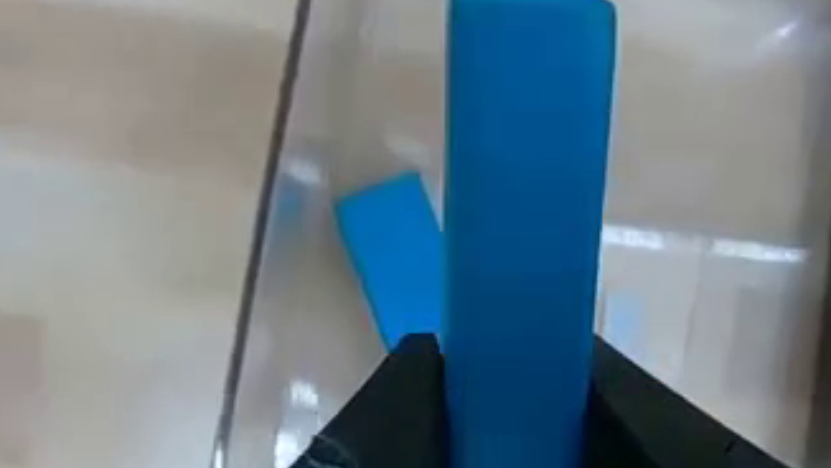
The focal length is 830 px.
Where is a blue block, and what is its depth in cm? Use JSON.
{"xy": [522, 296], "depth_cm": 8.0}
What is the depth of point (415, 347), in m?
0.099
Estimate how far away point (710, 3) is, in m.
0.249
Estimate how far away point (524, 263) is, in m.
0.079
